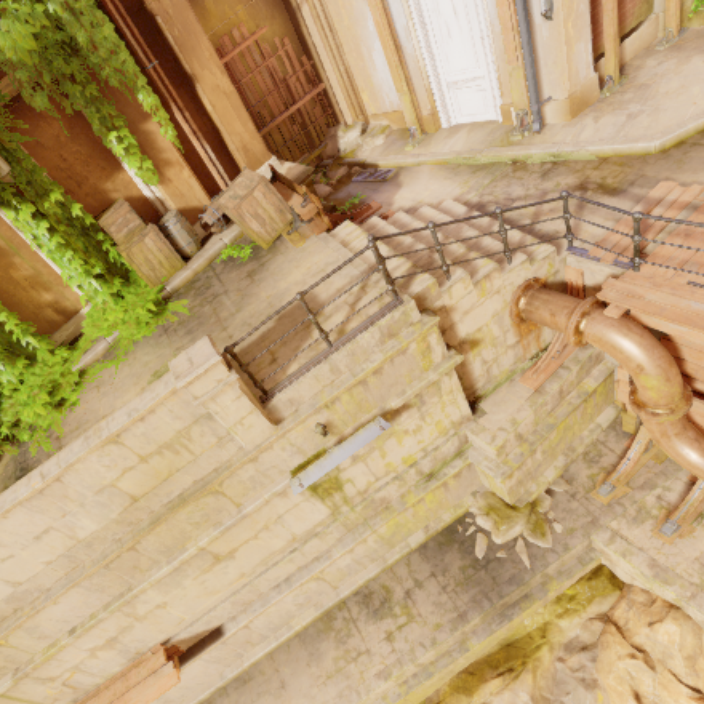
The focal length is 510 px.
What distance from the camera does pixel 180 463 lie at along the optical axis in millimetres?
6493

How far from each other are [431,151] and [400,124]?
5.81 feet

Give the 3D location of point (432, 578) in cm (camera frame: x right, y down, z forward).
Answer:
(141, 404, 888)

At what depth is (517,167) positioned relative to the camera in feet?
33.7

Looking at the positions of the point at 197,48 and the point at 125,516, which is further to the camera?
the point at 197,48

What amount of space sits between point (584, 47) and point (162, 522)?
10430 millimetres

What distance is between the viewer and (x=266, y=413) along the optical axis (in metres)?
6.73

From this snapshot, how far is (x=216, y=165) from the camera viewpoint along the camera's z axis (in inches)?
413

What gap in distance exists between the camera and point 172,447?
248 inches

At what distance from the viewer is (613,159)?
931cm

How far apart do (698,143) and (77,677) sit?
13.0 metres

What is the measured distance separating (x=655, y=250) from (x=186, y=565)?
26.5 ft

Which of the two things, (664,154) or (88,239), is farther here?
(88,239)

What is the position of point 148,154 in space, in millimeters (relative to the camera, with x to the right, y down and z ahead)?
(-3817, -3612, 9596)

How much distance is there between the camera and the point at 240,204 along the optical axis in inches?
353

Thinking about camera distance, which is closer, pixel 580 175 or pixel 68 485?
pixel 68 485

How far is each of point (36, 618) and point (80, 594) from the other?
0.67m

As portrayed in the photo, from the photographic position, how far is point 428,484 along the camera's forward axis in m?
8.78

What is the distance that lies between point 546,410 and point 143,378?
22.2ft

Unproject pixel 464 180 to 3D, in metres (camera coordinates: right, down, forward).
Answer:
(2.15, -3.30, 10.65)

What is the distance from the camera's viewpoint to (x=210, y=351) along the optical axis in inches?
234

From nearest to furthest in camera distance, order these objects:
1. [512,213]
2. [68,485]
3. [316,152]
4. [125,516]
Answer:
[68,485] → [125,516] → [512,213] → [316,152]

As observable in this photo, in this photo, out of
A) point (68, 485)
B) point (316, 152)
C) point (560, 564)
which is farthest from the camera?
point (316, 152)
